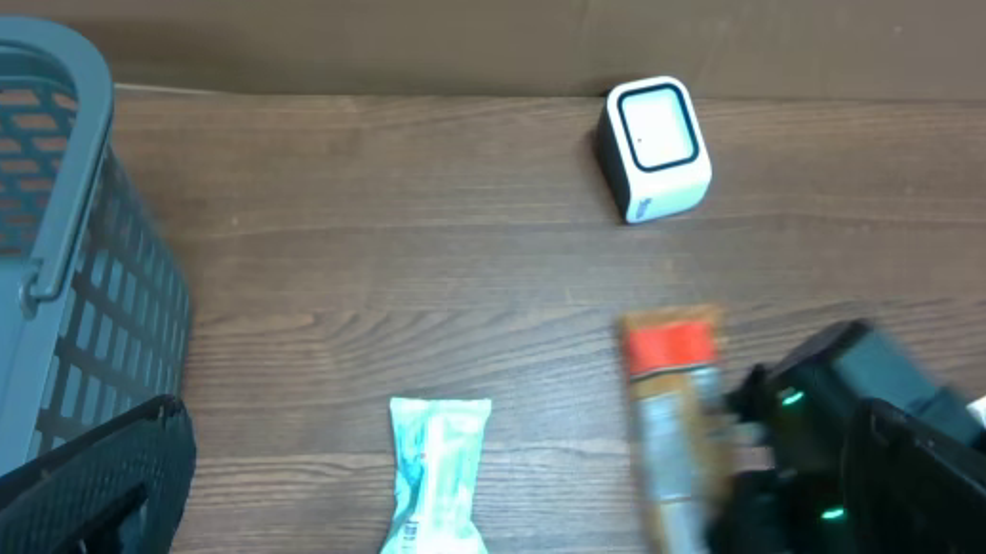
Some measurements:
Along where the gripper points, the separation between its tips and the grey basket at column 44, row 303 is 7 inches.
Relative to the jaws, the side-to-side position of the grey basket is 9 inches to the left.
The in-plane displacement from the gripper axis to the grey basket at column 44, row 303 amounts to 9 inches to the left and 4 inches down.
